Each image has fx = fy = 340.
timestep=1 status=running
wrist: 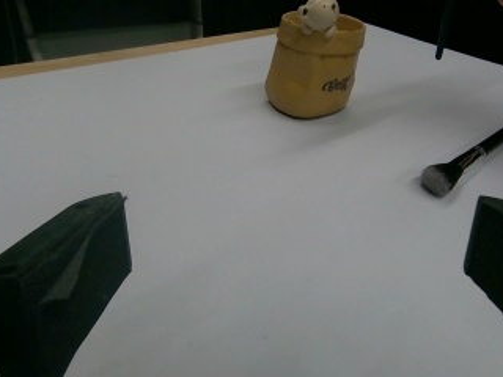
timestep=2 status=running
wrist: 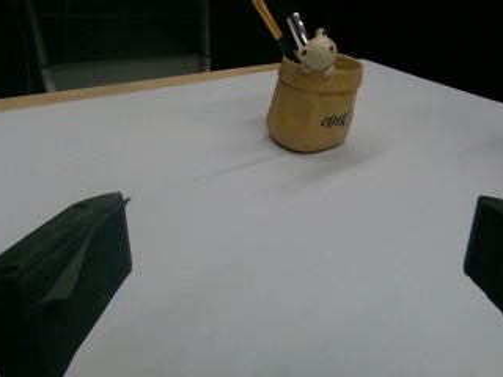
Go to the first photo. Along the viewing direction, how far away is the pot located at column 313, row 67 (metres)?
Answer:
roughly 0.284 m
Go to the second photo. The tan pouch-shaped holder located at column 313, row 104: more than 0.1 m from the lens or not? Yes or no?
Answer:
yes
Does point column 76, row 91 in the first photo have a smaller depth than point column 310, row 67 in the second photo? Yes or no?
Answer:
no
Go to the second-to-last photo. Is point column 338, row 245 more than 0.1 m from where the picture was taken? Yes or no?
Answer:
yes
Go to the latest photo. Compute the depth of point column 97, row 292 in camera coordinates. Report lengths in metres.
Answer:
roughly 0.073 m
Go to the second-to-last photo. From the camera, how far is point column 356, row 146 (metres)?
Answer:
roughly 0.286 m
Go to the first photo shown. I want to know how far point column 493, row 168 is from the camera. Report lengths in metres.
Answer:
roughly 0.273 m
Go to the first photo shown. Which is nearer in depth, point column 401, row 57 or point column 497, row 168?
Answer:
point column 497, row 168
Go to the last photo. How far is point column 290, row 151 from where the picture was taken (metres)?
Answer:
roughly 0.327 m
